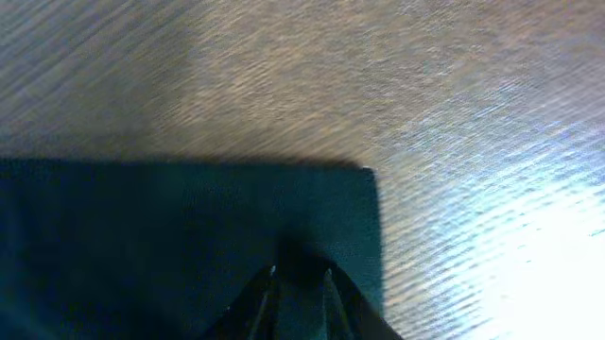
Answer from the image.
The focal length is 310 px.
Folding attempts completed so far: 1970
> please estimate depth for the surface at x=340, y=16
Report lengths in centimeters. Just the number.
10.4
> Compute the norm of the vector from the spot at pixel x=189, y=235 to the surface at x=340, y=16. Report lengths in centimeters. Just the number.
9.4
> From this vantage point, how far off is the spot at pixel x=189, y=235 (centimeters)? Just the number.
11.1
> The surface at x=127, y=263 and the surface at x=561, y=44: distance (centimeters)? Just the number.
16.6
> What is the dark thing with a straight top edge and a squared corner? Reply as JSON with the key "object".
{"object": "dark piece of fabric"}
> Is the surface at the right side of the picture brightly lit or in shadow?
It is brightly lit, with a strong glare in the lower right.
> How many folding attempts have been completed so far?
1970 folding attempts
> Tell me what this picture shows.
A dark piece of fabric lies on a brownish, wood-like surface with bright glare at the right, and the dark tips of a gripper show at the bottom edge.
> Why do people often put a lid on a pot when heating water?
A lid keeps the heat in, so the water boils sooner.
